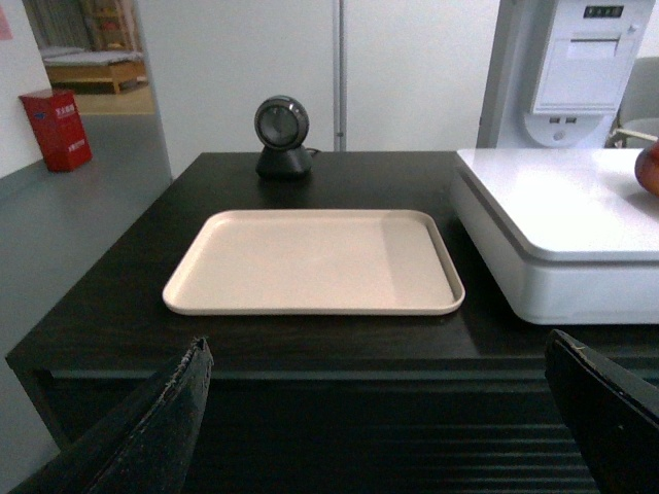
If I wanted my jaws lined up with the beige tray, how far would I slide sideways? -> left 3.7 inches
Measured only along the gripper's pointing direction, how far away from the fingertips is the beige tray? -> 13.3 inches
